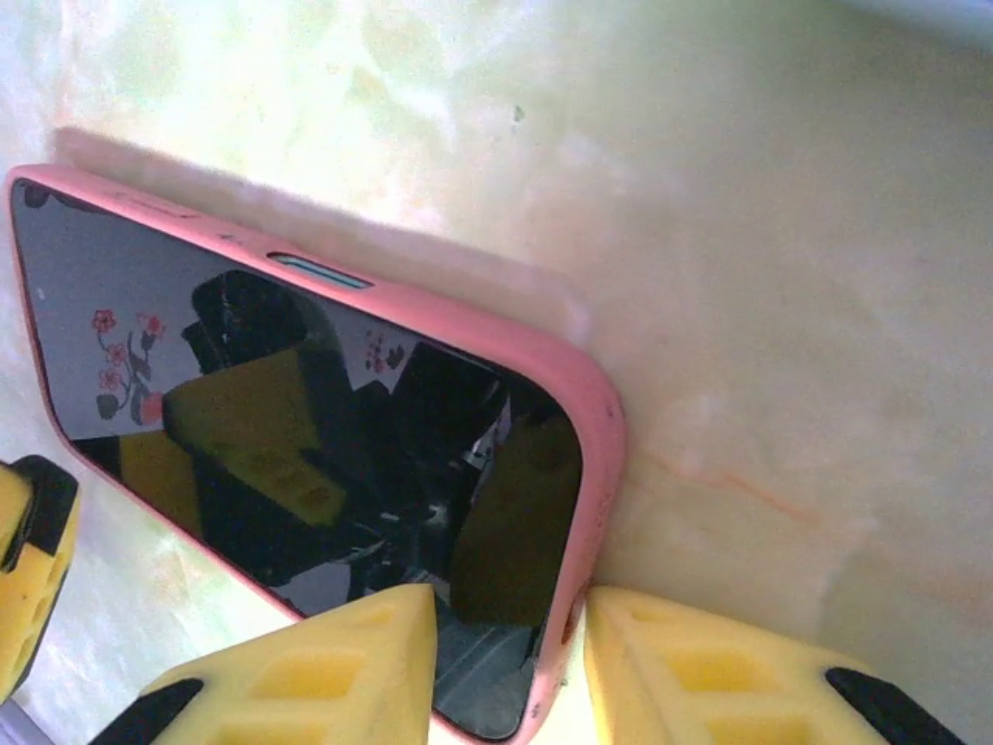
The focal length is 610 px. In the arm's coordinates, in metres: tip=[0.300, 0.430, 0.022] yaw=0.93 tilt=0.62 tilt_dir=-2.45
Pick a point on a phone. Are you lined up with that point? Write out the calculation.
Phone: at (357, 435)
Where the gripper would land if lowered vertically: (512, 610)
Offset right in the image: about -0.025 m
Offset up in the image: about 0.025 m
Image right, in the arm's axes = (cos(yaw), sin(yaw)) = (cos(0.93), sin(0.93)) = (0.598, 0.802)
Image up, in the arm's axes = (-sin(yaw), cos(yaw)) = (-0.802, 0.598)
Move = offset right * image right + offset up * image up = -0.025 * (0.598, 0.802) + 0.025 * (-0.802, 0.598) = (-0.035, -0.005) m
Goal = tip + move = (0.300, 0.430) + (-0.035, -0.005) = (0.265, 0.425) m
Length of the move = sqrt((-0.035)^2 + (-0.005)^2) = 0.035 m
Lined up (within 0.02 m)? 0.035 >= 0.02, so no
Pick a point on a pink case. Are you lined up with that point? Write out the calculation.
Pink case: at (539, 356)
Where the gripper would land if lowered vertically: (512, 610)
Offset right in the image: about 0.006 m
Offset up in the image: about 0.041 m
Image right, in the arm's axes = (cos(yaw), sin(yaw)) = (cos(0.93), sin(0.93)) = (0.598, 0.802)
Image up, in the arm's axes = (-sin(yaw), cos(yaw)) = (-0.802, 0.598)
Move = offset right * image right + offset up * image up = 0.006 * (0.598, 0.802) + 0.041 * (-0.802, 0.598) = (-0.029, 0.029) m
Goal = tip + move = (0.300, 0.430) + (-0.029, 0.029) = (0.271, 0.459) m
Length of the move = sqrt((-0.029)^2 + 0.029^2) = 0.041 m
Lined up (within 0.02 m)? 0.041 >= 0.02, so no
